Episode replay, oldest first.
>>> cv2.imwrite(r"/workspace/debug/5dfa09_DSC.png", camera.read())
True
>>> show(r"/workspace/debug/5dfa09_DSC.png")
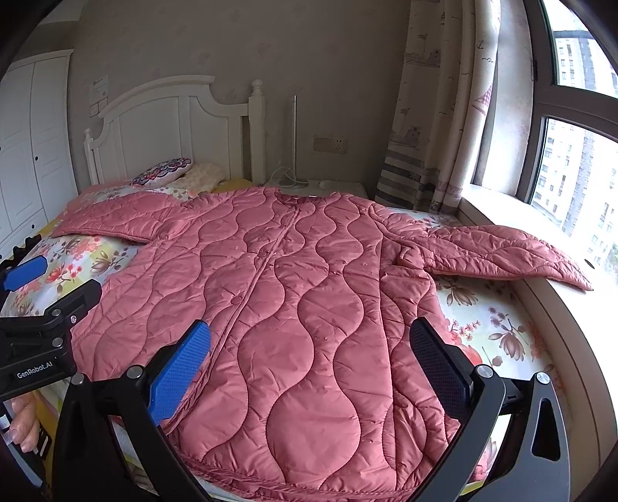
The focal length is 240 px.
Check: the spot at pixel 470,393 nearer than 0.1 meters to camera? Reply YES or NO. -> YES
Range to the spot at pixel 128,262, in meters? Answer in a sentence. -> The depth of the spot at pixel 128,262 is 0.373 meters.
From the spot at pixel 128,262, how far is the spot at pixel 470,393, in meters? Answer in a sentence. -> The straight-line distance between the spot at pixel 128,262 and the spot at pixel 470,393 is 0.524 meters.
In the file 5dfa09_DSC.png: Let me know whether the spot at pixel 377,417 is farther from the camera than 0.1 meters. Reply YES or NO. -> YES
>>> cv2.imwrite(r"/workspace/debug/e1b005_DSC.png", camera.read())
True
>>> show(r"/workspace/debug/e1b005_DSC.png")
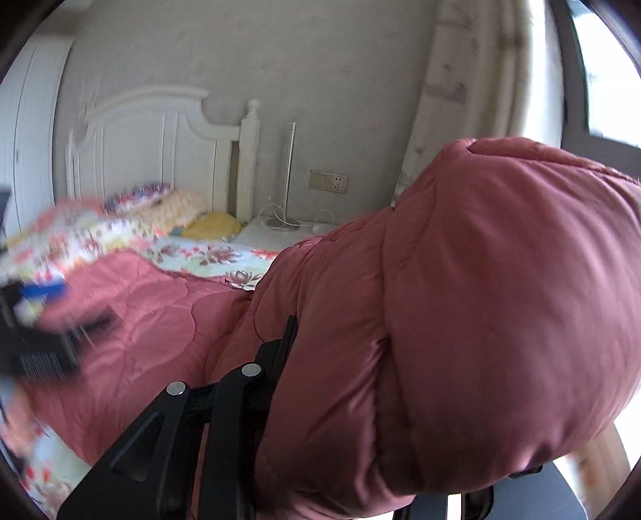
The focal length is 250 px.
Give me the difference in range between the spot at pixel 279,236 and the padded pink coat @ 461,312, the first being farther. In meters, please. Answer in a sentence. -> With the padded pink coat @ 461,312 set to zero depth, the spot at pixel 279,236 sits at 0.950 meters.
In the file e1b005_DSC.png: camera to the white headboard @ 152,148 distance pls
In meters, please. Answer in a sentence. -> The range from the camera to the white headboard @ 152,148 is 0.988 meters.
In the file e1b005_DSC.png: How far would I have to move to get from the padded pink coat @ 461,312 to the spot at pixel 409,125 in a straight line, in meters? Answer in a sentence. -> The estimated distance from the spot at pixel 409,125 to the padded pink coat @ 461,312 is 1.182 meters.
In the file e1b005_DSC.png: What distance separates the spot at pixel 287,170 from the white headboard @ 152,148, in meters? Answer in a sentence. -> The distance separating the spot at pixel 287,170 and the white headboard @ 152,148 is roughly 0.778 meters.
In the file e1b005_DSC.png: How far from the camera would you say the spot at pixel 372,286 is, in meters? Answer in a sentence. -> The depth of the spot at pixel 372,286 is 0.075 meters.
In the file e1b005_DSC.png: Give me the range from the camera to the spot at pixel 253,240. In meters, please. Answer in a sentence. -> The spot at pixel 253,240 is at a depth of 0.945 meters.
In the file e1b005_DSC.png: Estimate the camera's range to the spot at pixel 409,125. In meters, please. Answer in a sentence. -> The spot at pixel 409,125 has a depth from the camera of 0.958 meters.
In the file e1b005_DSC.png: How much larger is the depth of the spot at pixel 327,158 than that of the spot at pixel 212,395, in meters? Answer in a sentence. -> The spot at pixel 327,158 is farther from the camera than the spot at pixel 212,395 by 0.996 meters.
